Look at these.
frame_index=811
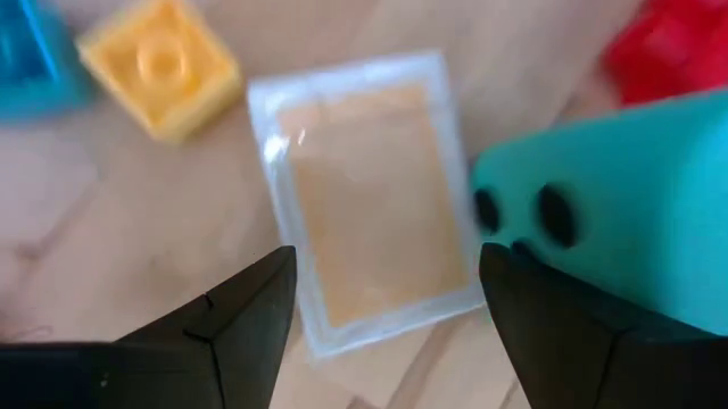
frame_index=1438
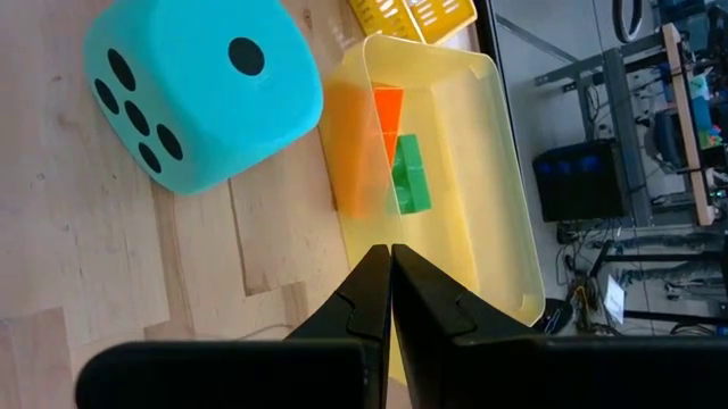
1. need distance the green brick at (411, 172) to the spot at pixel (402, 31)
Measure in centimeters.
That's roughly 11.8 cm.
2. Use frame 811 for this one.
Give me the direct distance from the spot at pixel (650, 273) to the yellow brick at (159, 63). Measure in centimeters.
13.6 cm
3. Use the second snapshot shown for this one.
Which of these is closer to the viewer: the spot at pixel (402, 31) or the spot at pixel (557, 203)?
I'd say the spot at pixel (402, 31).
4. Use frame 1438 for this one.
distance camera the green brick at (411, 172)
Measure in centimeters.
The green brick at (411, 172) sits about 30.2 cm away.
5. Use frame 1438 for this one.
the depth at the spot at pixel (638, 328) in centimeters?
Somewhere near 296.7 cm.
